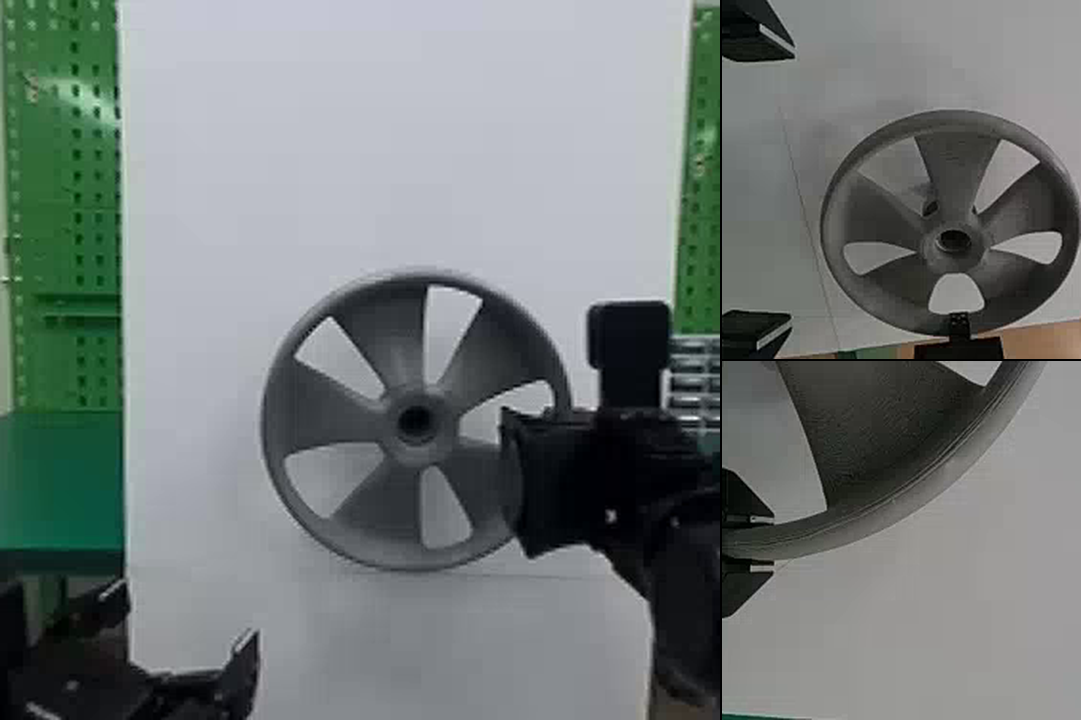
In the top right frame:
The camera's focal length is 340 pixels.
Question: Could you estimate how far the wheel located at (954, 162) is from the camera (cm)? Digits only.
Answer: 32.6

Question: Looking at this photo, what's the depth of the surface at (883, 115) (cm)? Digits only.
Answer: 44.1

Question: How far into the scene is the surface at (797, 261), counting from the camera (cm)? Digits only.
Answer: 53.8

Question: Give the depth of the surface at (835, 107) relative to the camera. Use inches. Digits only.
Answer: 17.3

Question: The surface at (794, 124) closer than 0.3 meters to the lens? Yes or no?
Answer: No.

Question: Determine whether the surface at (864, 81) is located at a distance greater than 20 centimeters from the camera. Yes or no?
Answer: Yes.

